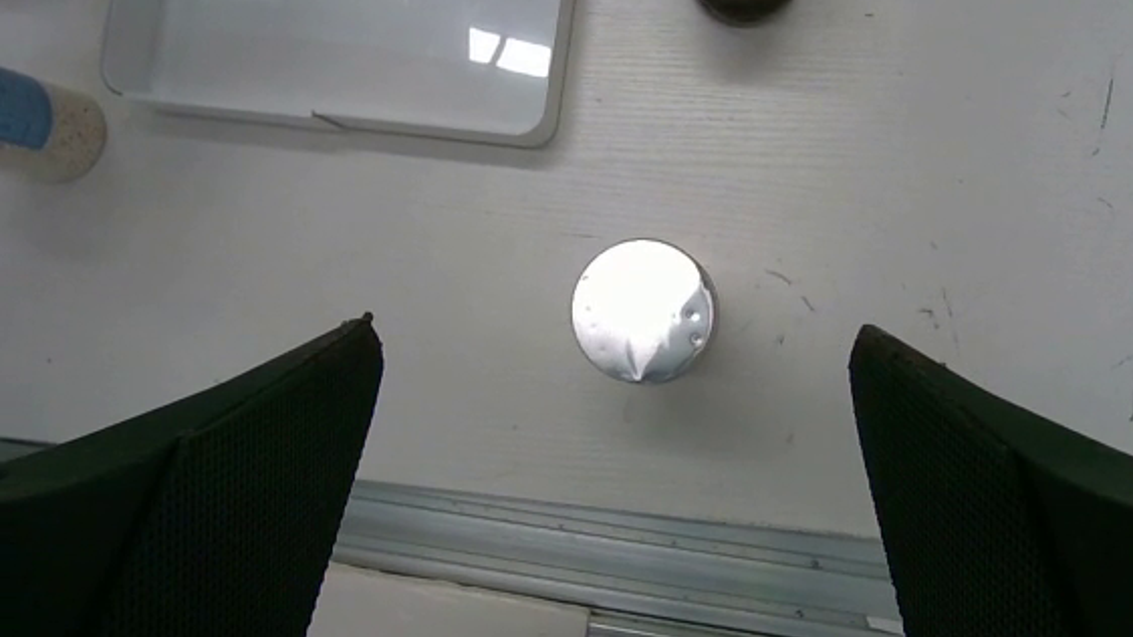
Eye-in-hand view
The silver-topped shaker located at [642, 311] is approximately 0.056 m in width.
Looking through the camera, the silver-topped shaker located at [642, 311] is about 0.307 m away.
